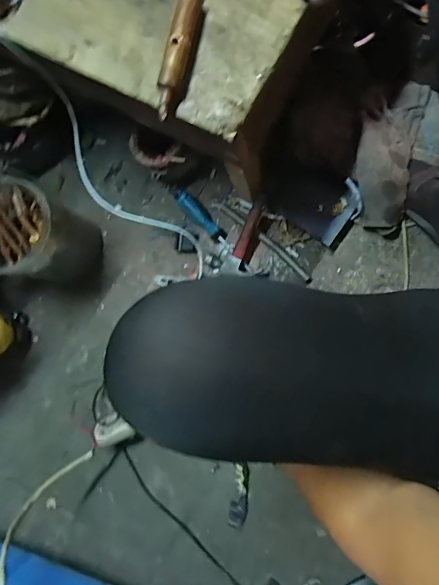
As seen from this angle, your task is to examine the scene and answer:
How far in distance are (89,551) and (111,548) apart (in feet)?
0.108

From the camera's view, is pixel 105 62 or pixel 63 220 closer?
pixel 105 62

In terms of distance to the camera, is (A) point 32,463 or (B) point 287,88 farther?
(A) point 32,463

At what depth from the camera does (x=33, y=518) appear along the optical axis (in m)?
0.749

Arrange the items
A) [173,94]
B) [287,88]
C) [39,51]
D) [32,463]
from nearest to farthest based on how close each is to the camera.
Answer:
[173,94], [39,51], [287,88], [32,463]

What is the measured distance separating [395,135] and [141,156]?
44.3 centimetres

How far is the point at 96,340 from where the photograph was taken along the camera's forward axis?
0.766 metres

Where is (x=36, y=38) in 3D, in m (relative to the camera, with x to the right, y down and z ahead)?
(-0.196, -0.283, 0.463)

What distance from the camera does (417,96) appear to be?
0.684m

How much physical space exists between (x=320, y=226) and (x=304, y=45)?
317mm

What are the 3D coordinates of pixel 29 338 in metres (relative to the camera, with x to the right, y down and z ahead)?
(-0.315, 0.071, 0.779)

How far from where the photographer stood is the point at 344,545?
0.348 meters

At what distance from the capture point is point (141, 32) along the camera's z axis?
0.444m

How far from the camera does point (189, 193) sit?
0.753 metres

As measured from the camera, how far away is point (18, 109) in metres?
0.692

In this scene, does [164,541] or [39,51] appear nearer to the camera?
[39,51]

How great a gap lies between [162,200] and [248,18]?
1.290 feet

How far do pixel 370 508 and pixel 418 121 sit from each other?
667 millimetres

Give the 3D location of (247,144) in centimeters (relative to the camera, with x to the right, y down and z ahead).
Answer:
(5.3, -26.0, 68.4)

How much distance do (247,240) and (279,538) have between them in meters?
0.485

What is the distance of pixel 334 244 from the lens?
704 millimetres

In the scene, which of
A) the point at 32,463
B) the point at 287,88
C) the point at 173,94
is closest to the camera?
the point at 173,94

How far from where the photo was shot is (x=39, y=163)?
0.804m
